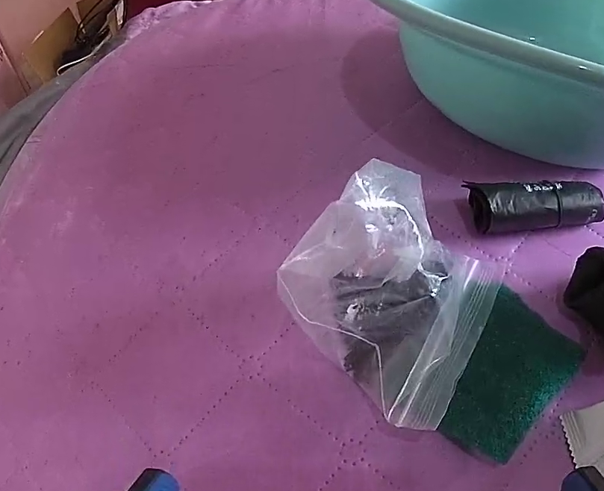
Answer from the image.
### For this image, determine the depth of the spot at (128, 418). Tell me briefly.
It's 194 millimetres away.

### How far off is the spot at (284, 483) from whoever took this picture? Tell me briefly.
I'd say 167 millimetres.

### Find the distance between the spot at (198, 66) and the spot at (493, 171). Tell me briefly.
About 264 millimetres apart.

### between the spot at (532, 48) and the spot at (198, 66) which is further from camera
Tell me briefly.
The farther one is the spot at (198, 66).

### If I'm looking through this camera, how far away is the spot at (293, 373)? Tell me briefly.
197 millimetres from the camera.

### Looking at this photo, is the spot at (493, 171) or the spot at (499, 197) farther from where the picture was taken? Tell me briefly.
The spot at (493, 171) is more distant.

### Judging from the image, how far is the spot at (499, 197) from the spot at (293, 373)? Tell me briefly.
Around 131 millimetres, point to point.

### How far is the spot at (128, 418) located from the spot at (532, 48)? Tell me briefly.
I get 247 millimetres.

